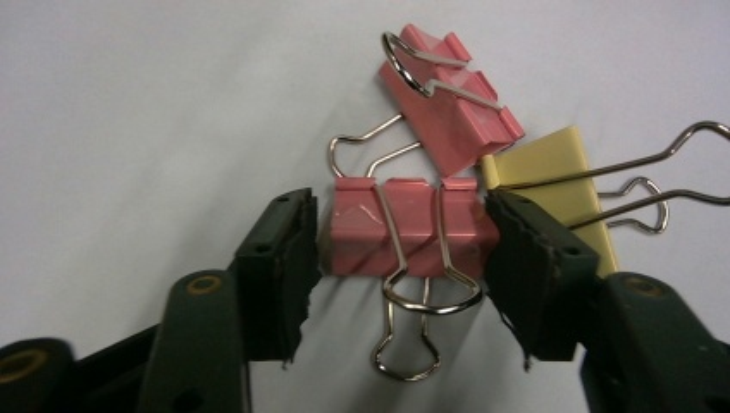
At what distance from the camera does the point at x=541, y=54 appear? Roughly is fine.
13 centimeters.

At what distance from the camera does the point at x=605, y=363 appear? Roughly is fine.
6 centimeters.

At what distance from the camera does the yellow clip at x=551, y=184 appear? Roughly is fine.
10 centimeters.

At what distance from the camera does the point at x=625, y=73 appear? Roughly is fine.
13 centimeters.

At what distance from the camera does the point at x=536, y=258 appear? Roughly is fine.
7 centimeters.

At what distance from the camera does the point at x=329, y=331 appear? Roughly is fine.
11 centimeters.

